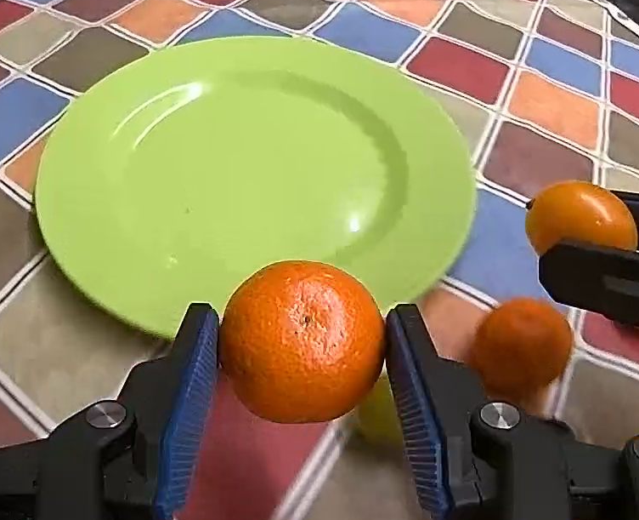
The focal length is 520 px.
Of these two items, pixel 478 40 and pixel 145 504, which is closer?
pixel 145 504

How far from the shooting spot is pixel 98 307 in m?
0.212

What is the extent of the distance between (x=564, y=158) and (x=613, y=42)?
0.237 m

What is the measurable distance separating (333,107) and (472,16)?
214 mm

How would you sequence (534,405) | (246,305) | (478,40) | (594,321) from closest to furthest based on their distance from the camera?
(246,305) < (534,405) < (594,321) < (478,40)

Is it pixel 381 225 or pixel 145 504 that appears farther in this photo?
pixel 381 225

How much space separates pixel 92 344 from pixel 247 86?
18.2 centimetres

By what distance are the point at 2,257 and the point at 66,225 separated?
0.143ft

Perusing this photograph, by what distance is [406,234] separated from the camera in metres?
0.235

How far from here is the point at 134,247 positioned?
221 millimetres

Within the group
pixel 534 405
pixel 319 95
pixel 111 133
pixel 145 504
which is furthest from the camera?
pixel 319 95

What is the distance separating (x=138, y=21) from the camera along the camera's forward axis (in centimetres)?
36.2

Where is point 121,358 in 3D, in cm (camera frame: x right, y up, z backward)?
(-7.9, -4.2, -20.0)

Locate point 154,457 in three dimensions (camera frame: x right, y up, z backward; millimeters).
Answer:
(-26, -32, -77)

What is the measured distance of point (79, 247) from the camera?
0.686 ft

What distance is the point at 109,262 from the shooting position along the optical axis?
0.209m

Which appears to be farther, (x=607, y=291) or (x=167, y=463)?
(x=607, y=291)

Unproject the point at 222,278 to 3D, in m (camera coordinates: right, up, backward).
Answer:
(-0.041, -0.008, -0.221)

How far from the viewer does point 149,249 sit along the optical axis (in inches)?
8.81

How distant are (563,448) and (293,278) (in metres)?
0.073

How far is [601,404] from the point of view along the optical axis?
20.2 centimetres

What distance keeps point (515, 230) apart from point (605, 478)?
0.205 meters

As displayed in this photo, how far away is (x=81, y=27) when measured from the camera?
0.356 m
